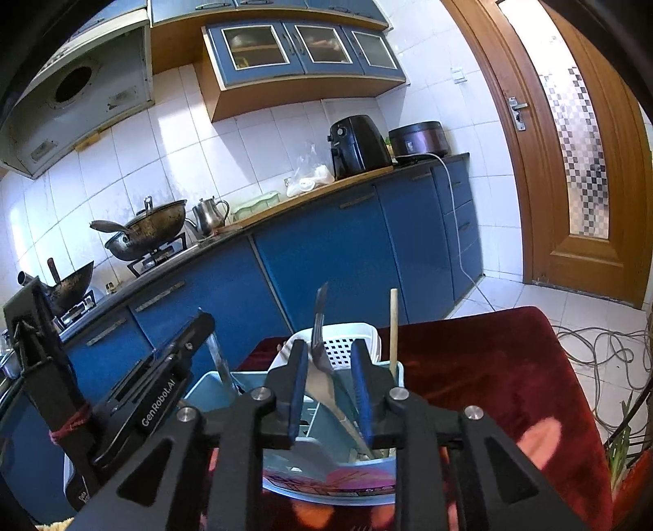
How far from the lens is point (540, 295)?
101.8cm

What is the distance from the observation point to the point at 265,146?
1.077 metres

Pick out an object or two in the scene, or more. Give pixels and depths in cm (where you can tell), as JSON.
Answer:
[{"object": "metal fork", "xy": [322, 355]}, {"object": "wooden chopstick", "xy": [392, 331], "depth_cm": 15.6}, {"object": "white perforated basket", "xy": [347, 336]}, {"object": "dark red cloth", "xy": [489, 367], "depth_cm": 26.2}]

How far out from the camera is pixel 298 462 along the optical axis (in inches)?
5.43

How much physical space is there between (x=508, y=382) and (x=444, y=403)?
8.7cm

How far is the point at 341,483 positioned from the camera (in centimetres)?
14.7

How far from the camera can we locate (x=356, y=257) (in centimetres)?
83.0

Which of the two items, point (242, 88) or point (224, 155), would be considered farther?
point (224, 155)

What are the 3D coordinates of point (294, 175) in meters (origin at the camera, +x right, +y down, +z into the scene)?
(-0.139, -0.463, 1.000)

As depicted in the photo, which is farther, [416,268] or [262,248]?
[416,268]

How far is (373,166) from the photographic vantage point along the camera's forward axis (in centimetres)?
100.9

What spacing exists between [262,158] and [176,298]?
84.1 cm

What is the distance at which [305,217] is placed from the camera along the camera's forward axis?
70.9 centimetres

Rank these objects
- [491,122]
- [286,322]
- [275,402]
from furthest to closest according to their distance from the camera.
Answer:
[491,122]
[286,322]
[275,402]

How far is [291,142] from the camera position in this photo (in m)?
1.142

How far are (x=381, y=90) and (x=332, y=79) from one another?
1.771 ft

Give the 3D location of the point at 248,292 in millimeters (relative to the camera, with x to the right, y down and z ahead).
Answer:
(-213, 24, 656)

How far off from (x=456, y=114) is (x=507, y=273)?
39.07 inches
